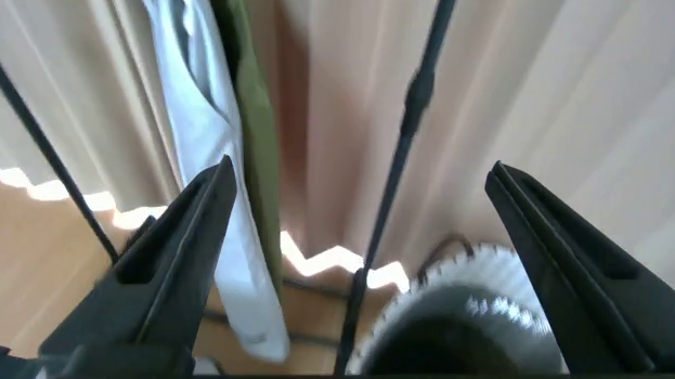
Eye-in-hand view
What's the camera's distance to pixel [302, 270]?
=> About 1.088 m from the camera.
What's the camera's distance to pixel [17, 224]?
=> About 1.127 m from the camera.
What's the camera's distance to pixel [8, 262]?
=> About 1.052 m from the camera.
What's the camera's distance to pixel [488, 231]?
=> About 0.942 m from the camera.
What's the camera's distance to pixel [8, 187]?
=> About 1.201 m from the camera.
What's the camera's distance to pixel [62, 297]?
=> About 1.005 m from the camera.
